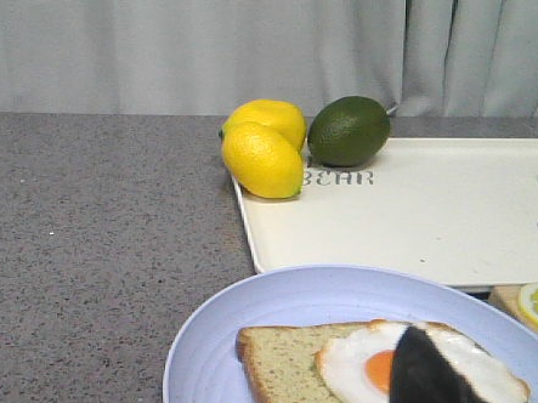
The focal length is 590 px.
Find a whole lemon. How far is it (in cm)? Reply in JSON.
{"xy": [259, 157], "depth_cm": 51.3}
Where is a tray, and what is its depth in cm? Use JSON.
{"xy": [456, 213], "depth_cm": 53.1}
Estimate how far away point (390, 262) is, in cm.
46.2
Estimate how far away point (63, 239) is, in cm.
47.8
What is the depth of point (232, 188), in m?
0.56
